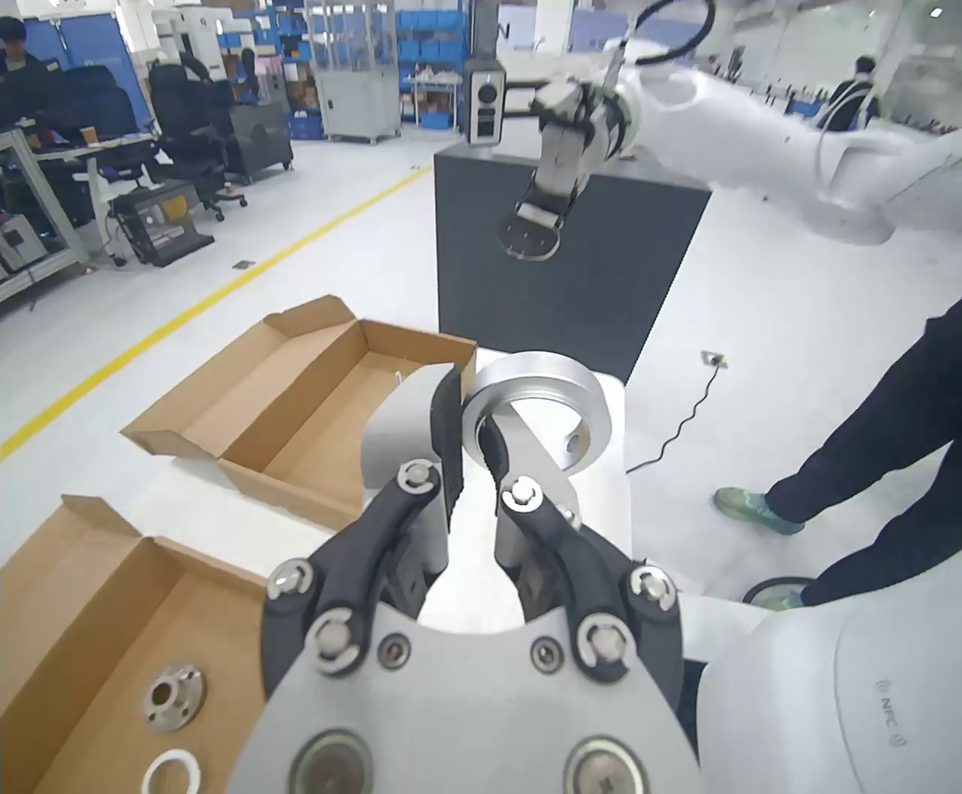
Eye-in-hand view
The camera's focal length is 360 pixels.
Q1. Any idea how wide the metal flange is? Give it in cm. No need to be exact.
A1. Side to side, the width of the metal flange is about 6 centimeters.

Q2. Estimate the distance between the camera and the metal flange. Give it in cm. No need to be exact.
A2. The metal flange sits 28 centimeters from the camera.

